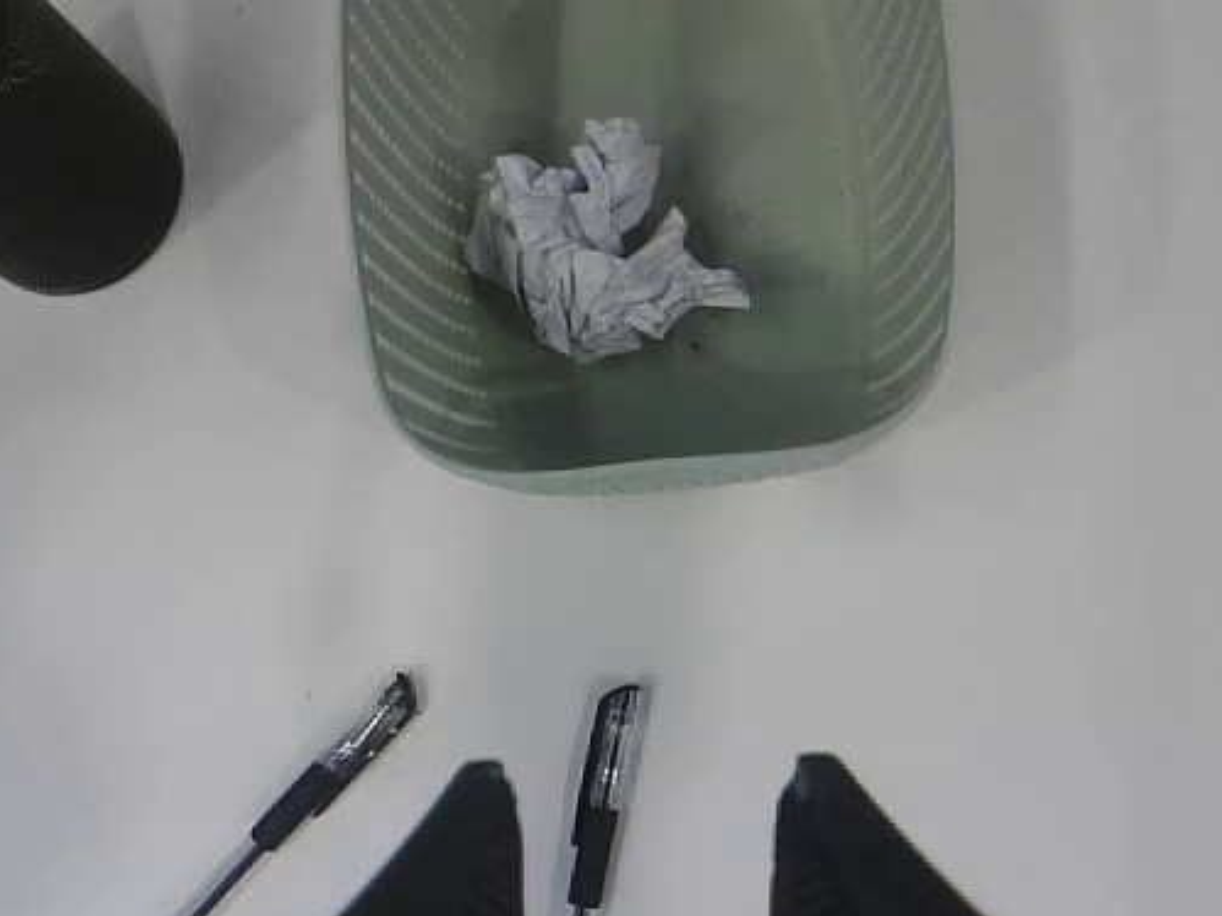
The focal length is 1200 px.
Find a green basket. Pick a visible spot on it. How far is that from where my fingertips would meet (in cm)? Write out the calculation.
Where the fingertips would meet: pixel (638, 792), depth ≈ 12.1 cm
Green basket: pixel (799, 111), depth ≈ 39.3 cm
Forward = object depth - fingertip depth = 39.3 - 12.1 = 27.2 cm
Right of the fingertips ≈ 5.0 cm
Down from the fingertips ≈ -16.5 cm
Straight-line distance = sqrt(forward^2 + right^2 + down^2) = sqrt(27.2^2 + 5.0^2 + (-16.5)^2) = 32.2 cm
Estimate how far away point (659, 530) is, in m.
0.39
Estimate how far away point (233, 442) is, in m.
0.41
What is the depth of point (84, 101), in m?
0.36
